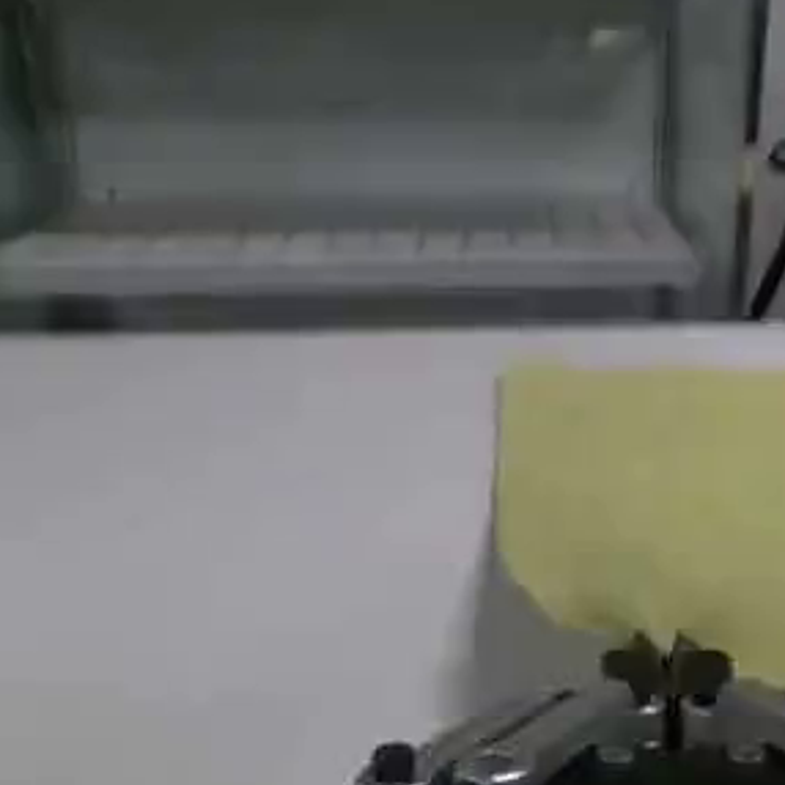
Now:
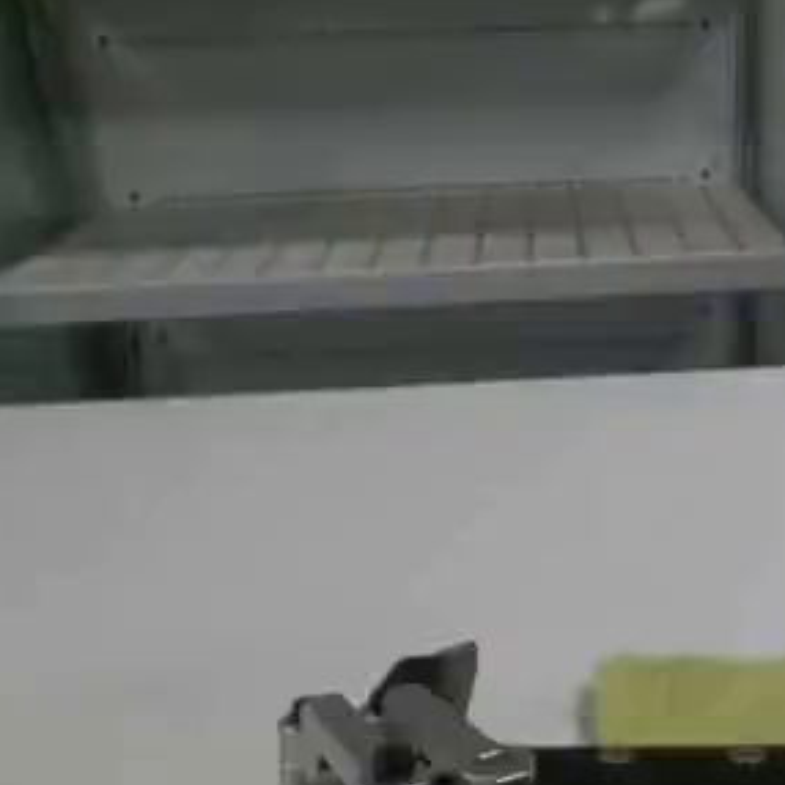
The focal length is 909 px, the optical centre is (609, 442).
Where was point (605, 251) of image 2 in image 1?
[531, 250]
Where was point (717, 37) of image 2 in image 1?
[638, 71]
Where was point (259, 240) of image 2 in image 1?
[225, 232]
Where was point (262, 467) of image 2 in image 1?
[230, 384]
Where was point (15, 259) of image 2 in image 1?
[2, 241]
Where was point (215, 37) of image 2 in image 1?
[191, 51]
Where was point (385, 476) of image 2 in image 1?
[324, 391]
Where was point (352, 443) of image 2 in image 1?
[300, 370]
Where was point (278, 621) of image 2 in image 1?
[242, 471]
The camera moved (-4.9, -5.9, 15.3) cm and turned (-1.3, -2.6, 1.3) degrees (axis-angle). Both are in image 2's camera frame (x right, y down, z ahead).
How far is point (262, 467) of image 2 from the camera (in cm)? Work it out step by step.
Same point in image 1: (230, 384)
Lens distortion: small
With the camera's turn undone = (230, 384) rotated by (1.3, 2.6, -1.3) degrees = (276, 372)
Disparity in y = 372 - 467 = -95 px
Pixels from centre = 372 - 442 = -70 px
Depth = (focal length * move down - pixels from centre * move ahead) / disparity = (909 * (-5.9) - (-70) * 15.3) / (-95) = (-5363.1 - (-1071)) / (-95) = -4292.1 / (-95) = 45.2 cm
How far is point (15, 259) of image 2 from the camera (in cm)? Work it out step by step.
Same point in image 1: (2, 241)
Lens distortion: small
With the camera's turn undone = (2, 241) rotated by (1.3, 2.6, -1.3) degrees = (53, 238)
Disparity in x = 53 - 15 = 38 px
Pixels from centre = 53 - 609 = -556 px
Depth = (focal length * move right - pixels from centre * move ahead) / disparity = (909 * (-4.9) - (-556) * 15.3) / 38 = (-4454.1 - (-8506.8)) / 38 = 4052.7 / 38 = 106.6 cm
